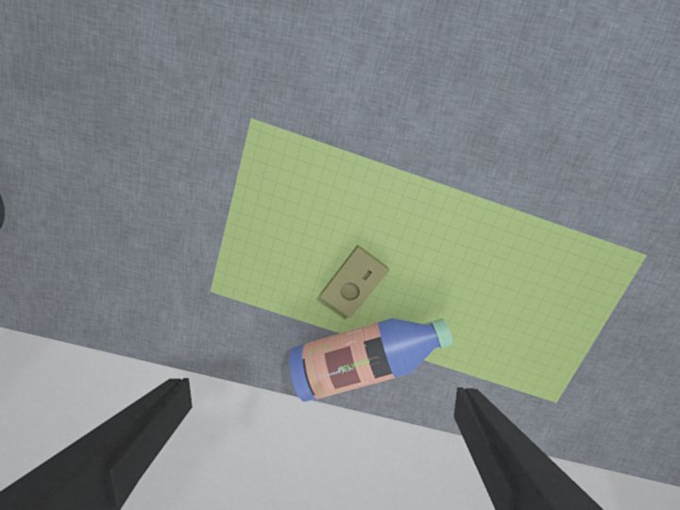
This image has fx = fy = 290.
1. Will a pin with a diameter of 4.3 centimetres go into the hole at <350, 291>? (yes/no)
No
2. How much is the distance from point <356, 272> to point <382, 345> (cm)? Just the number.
8.1
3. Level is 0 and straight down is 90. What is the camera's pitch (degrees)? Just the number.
76
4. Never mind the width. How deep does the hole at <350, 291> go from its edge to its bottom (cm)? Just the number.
0.8
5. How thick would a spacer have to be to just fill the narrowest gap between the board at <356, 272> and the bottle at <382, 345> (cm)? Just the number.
1.3
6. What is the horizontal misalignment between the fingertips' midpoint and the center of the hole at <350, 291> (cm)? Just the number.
4.1
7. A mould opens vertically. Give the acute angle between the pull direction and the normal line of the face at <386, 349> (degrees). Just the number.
30
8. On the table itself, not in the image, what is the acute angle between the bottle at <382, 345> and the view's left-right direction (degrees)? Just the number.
19
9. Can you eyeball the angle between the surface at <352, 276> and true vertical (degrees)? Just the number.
90
